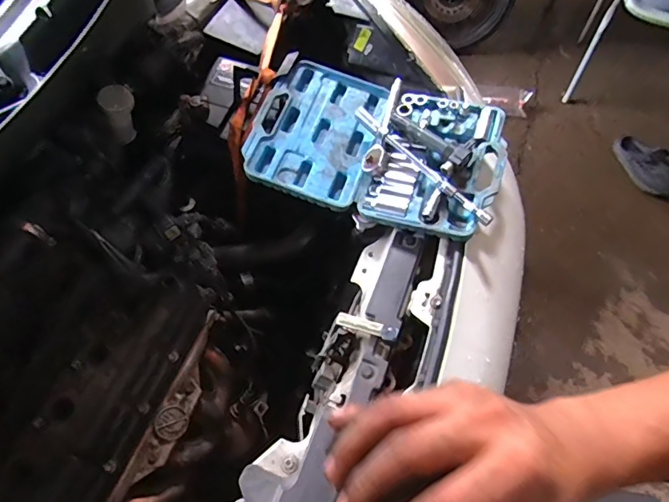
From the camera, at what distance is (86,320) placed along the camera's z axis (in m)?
0.676

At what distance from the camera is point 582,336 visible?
1.449m

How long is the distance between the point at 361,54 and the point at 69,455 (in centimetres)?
79.8

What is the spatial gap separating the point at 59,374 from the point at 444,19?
189.7 cm

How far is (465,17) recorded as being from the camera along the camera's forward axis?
1916 millimetres

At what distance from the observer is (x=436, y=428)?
0.777ft

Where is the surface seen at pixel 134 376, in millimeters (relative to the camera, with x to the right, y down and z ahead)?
(-280, 175, 678)

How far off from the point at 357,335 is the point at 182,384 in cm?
30.3

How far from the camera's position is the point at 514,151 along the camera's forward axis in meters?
1.900

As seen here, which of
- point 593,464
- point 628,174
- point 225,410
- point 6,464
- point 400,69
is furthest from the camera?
point 628,174

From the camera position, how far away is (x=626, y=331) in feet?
4.787

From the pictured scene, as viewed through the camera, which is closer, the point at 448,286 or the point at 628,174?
the point at 448,286

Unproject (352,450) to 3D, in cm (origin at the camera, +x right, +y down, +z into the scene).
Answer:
(1.0, 10.5, 25.4)

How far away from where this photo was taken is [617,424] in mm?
286

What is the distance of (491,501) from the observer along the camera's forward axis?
0.704 feet

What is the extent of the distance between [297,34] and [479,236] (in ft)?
2.038

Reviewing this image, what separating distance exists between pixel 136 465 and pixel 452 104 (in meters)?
0.724

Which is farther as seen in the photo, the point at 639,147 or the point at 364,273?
the point at 639,147

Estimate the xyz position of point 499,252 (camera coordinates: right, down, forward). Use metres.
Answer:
(0.251, 0.003, 0.738)

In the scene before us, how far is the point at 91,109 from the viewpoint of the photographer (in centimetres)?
81.5

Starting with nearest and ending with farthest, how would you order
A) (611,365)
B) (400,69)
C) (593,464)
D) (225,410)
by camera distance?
(593,464)
(225,410)
(400,69)
(611,365)

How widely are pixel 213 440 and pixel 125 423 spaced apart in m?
0.159

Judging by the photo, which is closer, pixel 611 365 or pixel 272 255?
pixel 272 255
